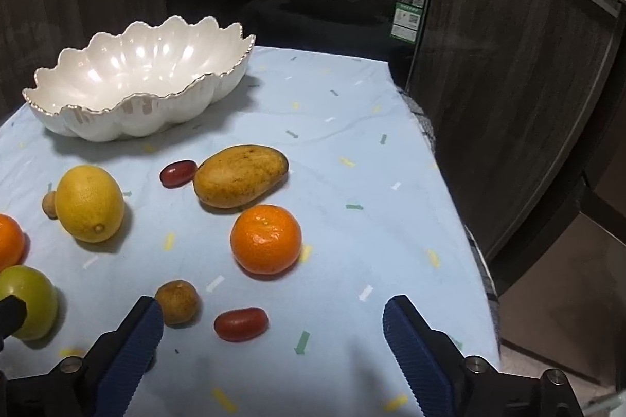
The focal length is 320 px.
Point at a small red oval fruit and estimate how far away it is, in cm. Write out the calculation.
Location: (235, 325)
Edge pixels: (214, 329), (268, 320)
Apparent span = sqrt((268 - 214)**2 + (329 - 320)**2) = 55 px
Physical span ~ 3.0 cm
Distance from the camera = focal length * physical span / apparent span = 320 * 3.0 / 55 = 17.5 cm
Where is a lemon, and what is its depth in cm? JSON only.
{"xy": [89, 202], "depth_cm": 18.5}
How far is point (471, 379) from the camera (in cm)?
6.1
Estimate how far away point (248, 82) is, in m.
0.389
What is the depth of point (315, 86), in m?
0.387
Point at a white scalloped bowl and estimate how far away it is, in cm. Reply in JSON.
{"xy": [140, 81], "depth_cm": 38.5}
